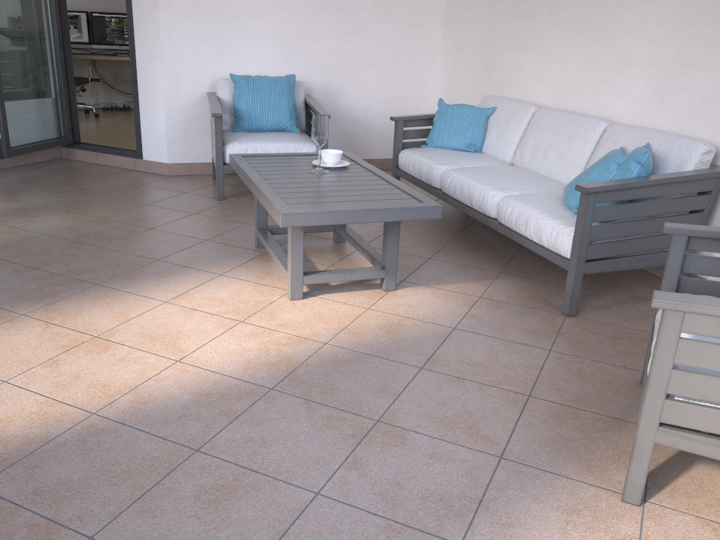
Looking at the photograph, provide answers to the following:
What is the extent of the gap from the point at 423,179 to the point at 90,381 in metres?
2.58

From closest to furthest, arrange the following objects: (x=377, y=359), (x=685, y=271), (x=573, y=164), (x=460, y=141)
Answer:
(x=685, y=271), (x=377, y=359), (x=573, y=164), (x=460, y=141)

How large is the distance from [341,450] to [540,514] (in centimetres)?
59

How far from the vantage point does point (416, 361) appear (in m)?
2.51

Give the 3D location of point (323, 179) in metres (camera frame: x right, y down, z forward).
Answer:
(-0.18, -0.44, 3.24)

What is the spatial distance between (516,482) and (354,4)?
14.3ft

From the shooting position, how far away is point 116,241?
367cm

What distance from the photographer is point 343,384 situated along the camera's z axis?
2322mm

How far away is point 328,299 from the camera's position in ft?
9.96

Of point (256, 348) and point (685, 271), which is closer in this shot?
point (685, 271)

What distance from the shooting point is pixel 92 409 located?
83.1 inches

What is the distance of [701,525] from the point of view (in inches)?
67.9

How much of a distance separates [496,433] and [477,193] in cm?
182

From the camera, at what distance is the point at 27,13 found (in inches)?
196

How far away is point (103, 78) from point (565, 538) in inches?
363

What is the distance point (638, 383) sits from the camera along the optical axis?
95.4 inches

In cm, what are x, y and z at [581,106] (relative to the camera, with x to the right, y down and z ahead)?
(134, -99, 400)

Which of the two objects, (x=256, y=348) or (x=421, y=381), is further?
(x=256, y=348)

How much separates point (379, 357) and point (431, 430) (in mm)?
497

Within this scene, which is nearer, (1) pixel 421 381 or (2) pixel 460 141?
(1) pixel 421 381

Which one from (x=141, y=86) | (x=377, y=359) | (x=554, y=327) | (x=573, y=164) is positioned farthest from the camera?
(x=141, y=86)

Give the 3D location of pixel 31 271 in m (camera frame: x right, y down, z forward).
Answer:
(-1.58, 0.01, 3.19)

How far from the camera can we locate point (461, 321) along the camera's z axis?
9.43ft
